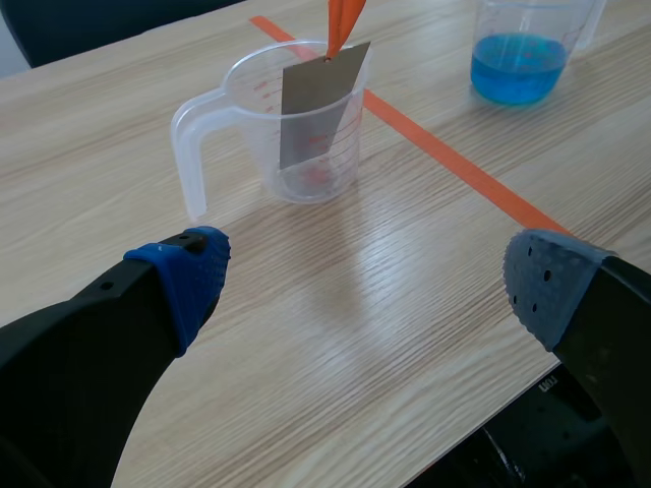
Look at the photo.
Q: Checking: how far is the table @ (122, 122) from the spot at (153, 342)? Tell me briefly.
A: Measured point to point, the table @ (122, 122) and the spot at (153, 342) are 377 millimeters apart.
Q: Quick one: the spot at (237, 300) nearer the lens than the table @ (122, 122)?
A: yes
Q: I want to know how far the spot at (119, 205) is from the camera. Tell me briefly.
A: From the lens, the spot at (119, 205) is about 319 millimeters away.
